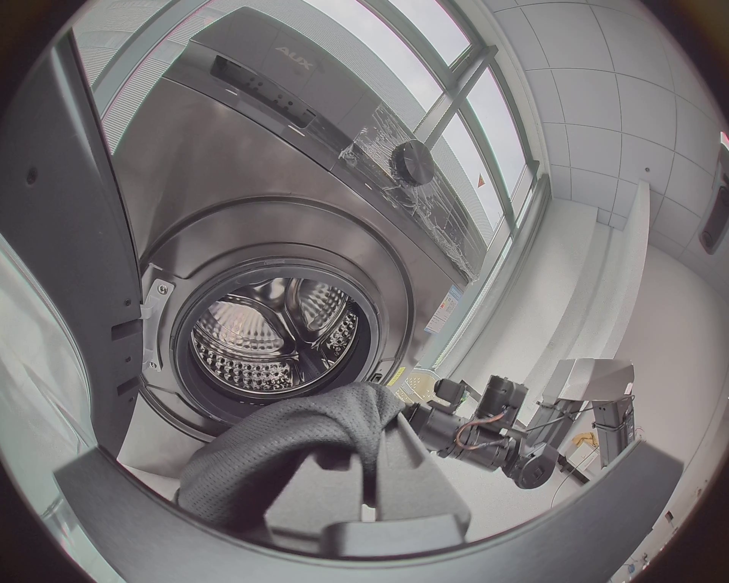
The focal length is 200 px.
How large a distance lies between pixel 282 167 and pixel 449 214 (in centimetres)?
25.7

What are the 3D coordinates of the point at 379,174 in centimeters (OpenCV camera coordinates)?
(1.8, -13.8, 21.3)

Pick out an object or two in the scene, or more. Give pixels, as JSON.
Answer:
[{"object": "cloth", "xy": [289, 447]}]

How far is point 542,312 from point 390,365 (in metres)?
2.285

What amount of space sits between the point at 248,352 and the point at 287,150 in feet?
1.795

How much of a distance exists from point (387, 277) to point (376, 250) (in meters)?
0.050

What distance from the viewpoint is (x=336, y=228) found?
232 mm

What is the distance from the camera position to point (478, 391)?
1.891 m

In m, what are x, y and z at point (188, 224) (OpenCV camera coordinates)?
(-0.174, -0.066, 0.149)

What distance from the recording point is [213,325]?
0.449 m

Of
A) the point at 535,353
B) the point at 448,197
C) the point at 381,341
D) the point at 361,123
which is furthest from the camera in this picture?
the point at 535,353

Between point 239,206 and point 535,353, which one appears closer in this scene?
point 239,206

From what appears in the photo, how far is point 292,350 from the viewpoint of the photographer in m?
0.620

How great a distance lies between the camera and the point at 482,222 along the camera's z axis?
1662 mm

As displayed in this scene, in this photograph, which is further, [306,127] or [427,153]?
[427,153]

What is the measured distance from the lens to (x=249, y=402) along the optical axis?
12.73 inches

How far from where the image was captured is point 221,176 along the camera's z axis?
0.146m

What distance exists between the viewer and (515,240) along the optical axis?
1909 millimetres
